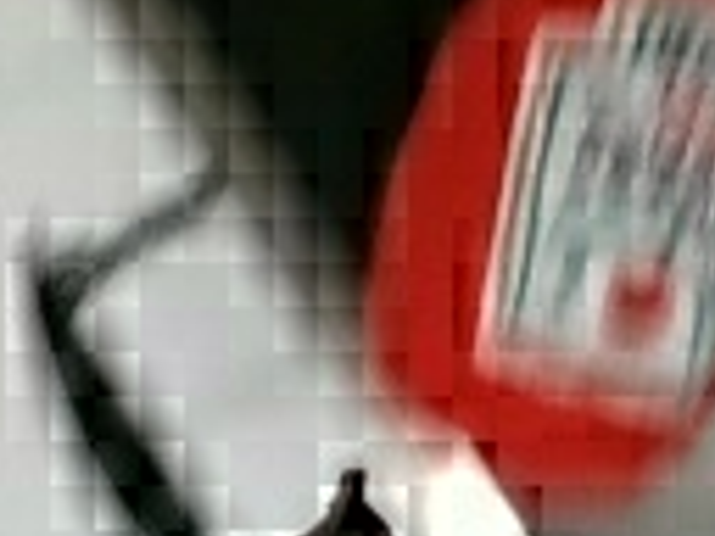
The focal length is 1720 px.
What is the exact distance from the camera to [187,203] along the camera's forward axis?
550 millimetres

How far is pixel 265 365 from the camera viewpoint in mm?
547

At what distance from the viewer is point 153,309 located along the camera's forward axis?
55.0cm

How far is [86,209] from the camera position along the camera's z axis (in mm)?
552

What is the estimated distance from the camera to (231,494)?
546 millimetres

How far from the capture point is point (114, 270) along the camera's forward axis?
1.809ft

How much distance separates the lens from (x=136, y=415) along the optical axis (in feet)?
1.800

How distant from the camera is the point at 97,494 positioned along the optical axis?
1.796 ft
